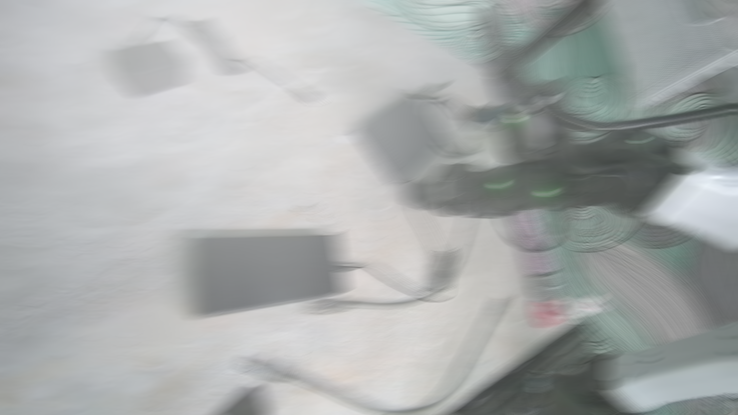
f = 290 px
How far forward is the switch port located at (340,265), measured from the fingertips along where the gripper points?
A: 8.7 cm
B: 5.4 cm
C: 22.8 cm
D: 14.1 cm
C: 22.8 cm
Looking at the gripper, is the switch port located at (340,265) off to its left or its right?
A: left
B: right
A: left
